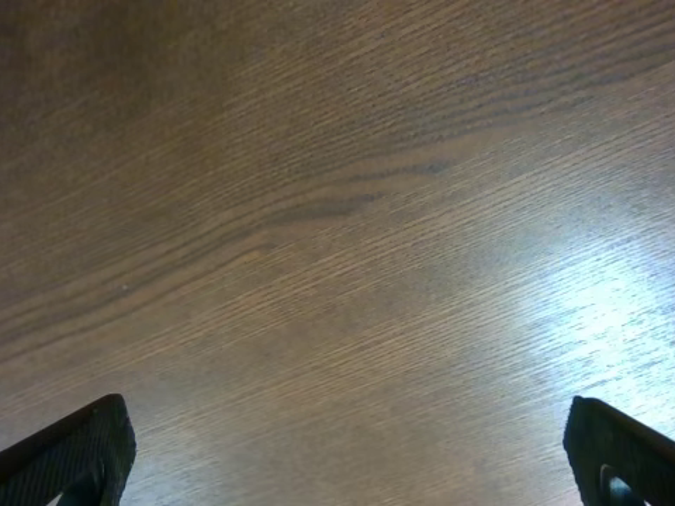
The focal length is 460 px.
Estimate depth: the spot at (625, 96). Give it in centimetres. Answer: I'd estimate 21.4 centimetres.
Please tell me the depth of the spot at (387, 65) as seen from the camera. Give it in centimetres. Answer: 21.4 centimetres, roughly.
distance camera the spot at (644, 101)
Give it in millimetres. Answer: Roughly 214 millimetres from the viewpoint.
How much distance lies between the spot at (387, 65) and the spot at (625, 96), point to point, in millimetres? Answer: I'd say 116 millimetres.
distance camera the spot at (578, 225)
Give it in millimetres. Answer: About 232 millimetres from the camera.
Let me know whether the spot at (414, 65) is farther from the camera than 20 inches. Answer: no
